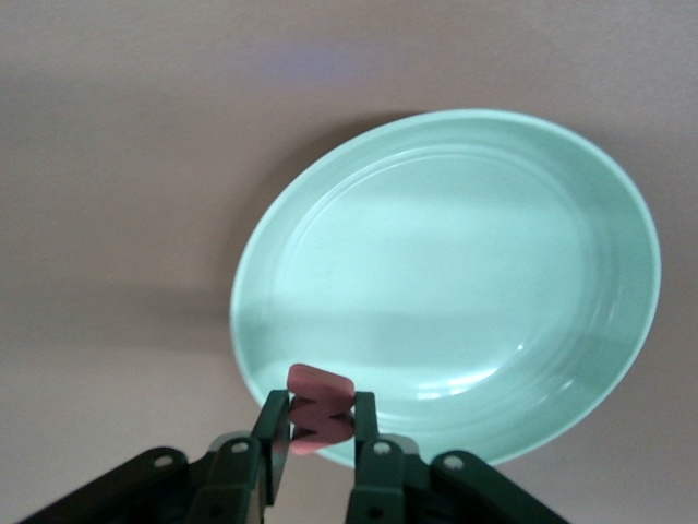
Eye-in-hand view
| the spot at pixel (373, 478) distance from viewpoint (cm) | 10.4 |
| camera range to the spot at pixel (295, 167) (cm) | 18.7 |
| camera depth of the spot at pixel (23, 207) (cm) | 19.0 |
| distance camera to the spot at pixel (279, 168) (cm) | 18.7 |
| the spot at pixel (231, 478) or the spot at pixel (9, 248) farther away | spot at pixel (9, 248) |
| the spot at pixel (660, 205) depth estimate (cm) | 20.2 |
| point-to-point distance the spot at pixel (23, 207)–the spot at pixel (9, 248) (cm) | 2.4 |
